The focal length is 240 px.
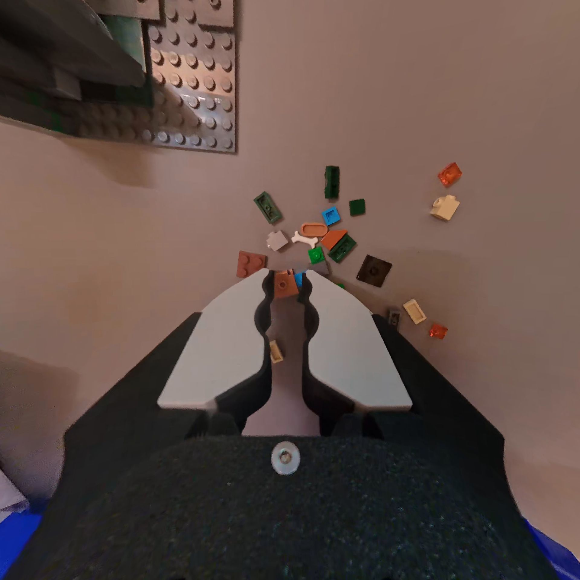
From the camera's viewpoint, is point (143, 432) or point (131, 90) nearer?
point (143, 432)

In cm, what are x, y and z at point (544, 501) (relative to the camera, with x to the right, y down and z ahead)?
(22.8, 18.9, 21.8)

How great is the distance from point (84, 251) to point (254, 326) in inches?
5.25

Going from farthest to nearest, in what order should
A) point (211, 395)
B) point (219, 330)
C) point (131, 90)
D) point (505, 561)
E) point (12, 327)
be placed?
point (12, 327) > point (131, 90) > point (219, 330) > point (211, 395) > point (505, 561)

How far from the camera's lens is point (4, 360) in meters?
0.176

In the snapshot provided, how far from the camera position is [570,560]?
0.181 m

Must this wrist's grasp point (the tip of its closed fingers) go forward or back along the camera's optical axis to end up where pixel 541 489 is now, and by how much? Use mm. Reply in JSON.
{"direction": "forward", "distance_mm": 69}

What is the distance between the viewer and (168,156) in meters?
0.131

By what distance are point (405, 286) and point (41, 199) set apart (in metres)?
0.221

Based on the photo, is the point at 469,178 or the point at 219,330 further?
the point at 469,178

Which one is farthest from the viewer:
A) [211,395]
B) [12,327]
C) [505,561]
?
[12,327]

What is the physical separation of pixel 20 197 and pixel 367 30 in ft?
0.664

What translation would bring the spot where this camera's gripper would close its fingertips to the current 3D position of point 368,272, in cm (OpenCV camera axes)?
(4.9, -0.2, 0.4)

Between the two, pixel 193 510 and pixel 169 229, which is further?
pixel 169 229

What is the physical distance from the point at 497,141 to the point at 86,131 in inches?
8.24

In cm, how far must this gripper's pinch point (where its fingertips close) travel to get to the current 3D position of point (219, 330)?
6.7

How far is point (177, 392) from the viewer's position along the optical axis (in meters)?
0.065

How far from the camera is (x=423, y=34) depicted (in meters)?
0.112

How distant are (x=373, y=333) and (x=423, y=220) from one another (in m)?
0.090

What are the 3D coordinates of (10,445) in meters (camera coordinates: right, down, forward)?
(-0.235, 0.131, 0.205)

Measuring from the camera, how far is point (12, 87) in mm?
99

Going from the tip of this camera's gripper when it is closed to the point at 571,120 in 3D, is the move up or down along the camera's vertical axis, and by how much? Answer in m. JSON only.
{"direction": "up", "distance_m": 0.076}

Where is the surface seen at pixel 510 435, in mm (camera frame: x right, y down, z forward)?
(175, 115, 193)

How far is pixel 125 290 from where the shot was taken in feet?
0.516

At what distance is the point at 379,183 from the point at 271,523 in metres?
0.144

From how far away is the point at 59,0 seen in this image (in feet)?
0.233

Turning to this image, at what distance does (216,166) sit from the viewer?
13.2 centimetres
